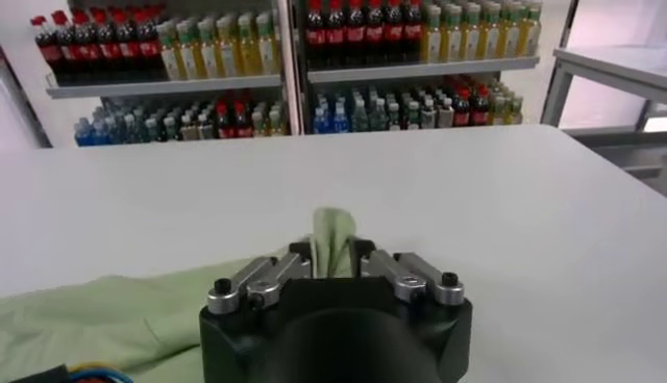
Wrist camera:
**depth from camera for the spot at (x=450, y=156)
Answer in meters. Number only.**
0.490

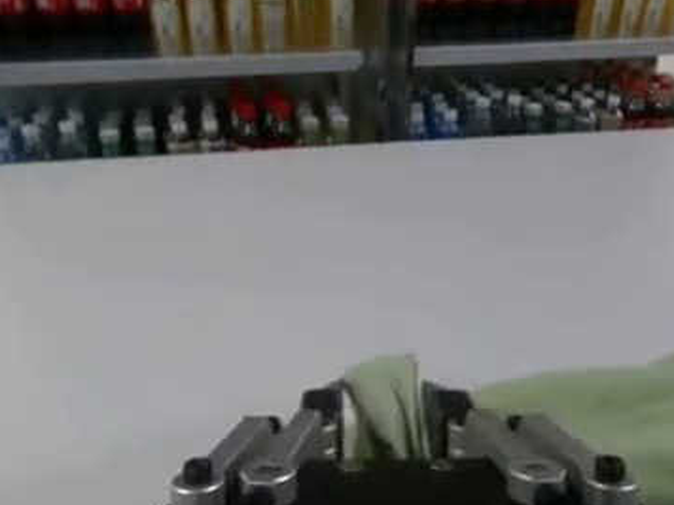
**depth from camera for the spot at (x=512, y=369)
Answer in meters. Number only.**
0.312

